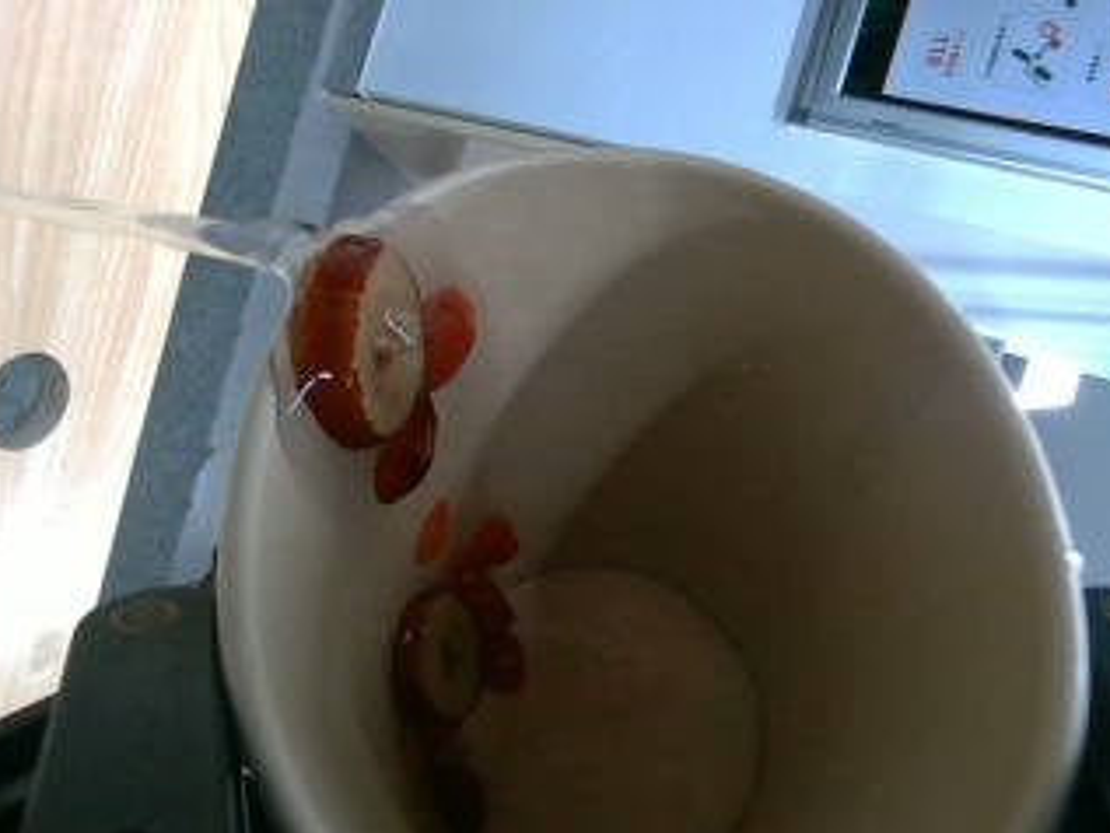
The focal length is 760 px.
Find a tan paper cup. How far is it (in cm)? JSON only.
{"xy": [730, 421], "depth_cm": 11.6}
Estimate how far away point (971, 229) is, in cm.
133.3
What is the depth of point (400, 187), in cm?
199.6
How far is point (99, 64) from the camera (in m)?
0.354
